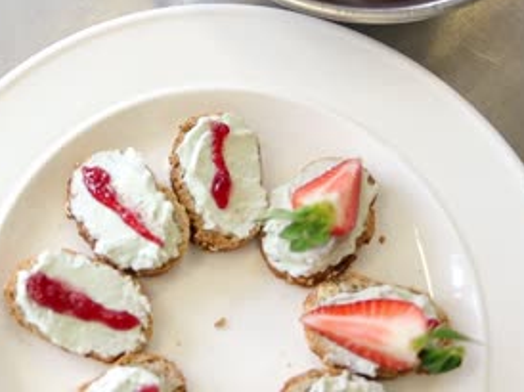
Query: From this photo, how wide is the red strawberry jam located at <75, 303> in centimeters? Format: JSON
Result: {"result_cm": 1.0}
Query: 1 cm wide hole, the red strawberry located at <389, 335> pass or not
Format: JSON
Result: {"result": false}
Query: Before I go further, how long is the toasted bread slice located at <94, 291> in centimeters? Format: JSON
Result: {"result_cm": 5.9}
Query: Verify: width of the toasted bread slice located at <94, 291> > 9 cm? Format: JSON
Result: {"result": false}
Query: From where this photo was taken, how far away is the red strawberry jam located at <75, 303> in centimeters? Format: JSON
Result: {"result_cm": 55.3}
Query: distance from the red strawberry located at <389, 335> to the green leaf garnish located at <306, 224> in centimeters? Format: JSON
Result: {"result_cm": 5.2}
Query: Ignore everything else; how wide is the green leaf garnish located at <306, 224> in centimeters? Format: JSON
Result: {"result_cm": 1.6}
